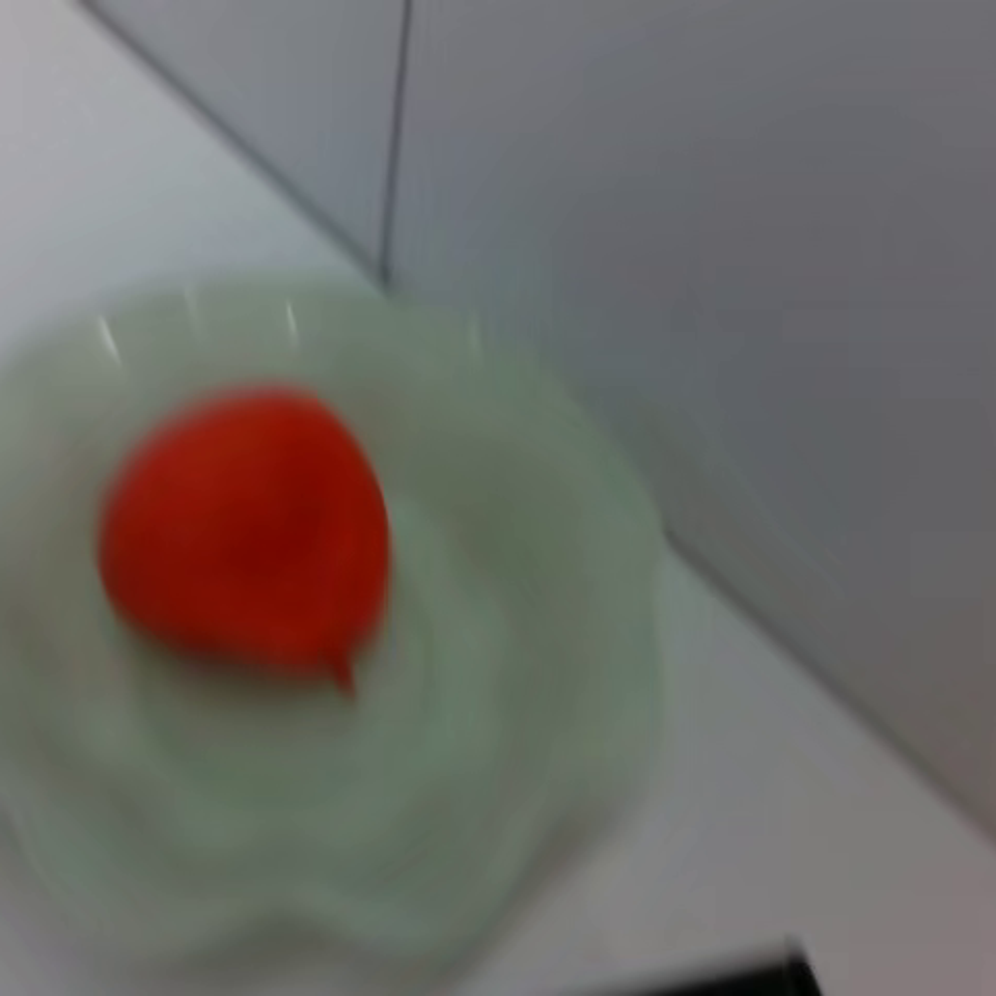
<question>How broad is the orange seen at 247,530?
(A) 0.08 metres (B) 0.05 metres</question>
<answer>(A) 0.08 metres</answer>
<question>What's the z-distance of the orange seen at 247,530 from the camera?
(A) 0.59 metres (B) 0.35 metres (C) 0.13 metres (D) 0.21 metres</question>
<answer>(B) 0.35 metres</answer>
